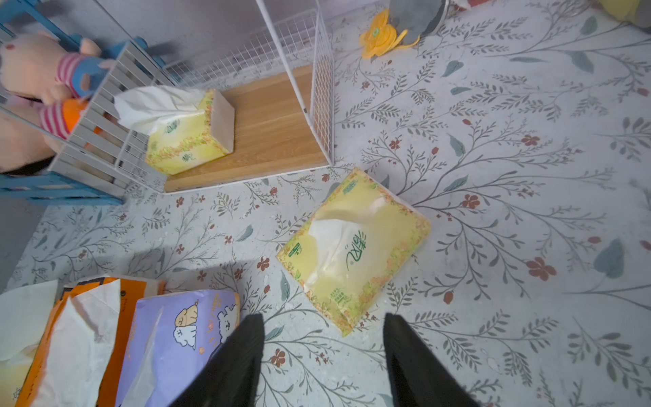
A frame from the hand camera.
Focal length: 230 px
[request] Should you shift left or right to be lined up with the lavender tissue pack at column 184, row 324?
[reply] left
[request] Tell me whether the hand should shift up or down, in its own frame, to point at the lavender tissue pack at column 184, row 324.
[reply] down
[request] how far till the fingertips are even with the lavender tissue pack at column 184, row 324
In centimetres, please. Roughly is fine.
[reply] 8
